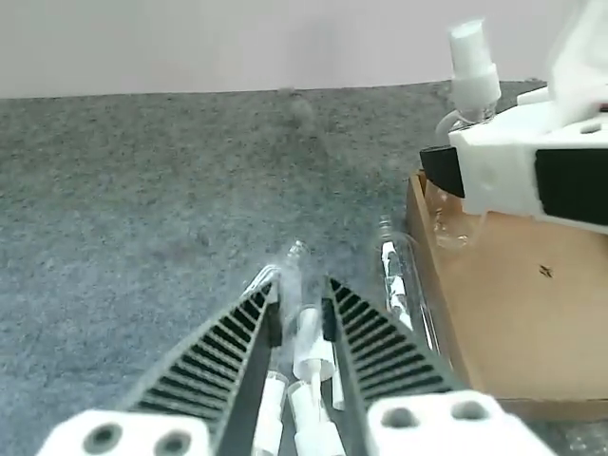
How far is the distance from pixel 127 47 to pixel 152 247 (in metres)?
0.218

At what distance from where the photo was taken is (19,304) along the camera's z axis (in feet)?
0.934

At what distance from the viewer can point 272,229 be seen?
31.7 centimetres

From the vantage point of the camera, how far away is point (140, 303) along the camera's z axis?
281mm

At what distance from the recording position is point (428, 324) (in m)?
0.262

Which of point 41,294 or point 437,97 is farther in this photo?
point 437,97

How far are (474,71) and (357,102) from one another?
0.212m

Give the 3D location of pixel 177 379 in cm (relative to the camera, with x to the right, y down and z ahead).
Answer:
(-2.6, 3.2, 9.0)

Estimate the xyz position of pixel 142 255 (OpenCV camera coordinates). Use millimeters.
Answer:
(-115, 20, 306)

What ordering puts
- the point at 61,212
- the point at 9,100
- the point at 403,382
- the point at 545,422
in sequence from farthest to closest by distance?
the point at 9,100 > the point at 61,212 > the point at 545,422 > the point at 403,382

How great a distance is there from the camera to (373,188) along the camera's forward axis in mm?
340

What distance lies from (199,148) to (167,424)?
331mm

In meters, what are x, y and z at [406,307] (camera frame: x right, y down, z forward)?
(0.065, 0.050, 0.271)

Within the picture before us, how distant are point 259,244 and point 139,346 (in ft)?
0.335

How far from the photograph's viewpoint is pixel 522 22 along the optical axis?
38.2 centimetres

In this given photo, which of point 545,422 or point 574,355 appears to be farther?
point 574,355

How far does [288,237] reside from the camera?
0.312m

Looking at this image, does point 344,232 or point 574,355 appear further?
point 344,232

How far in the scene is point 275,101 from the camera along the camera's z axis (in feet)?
1.390

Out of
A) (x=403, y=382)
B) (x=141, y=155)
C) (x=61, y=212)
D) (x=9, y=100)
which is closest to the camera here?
(x=403, y=382)

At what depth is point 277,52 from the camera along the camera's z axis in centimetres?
40.8

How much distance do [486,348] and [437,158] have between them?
118 millimetres
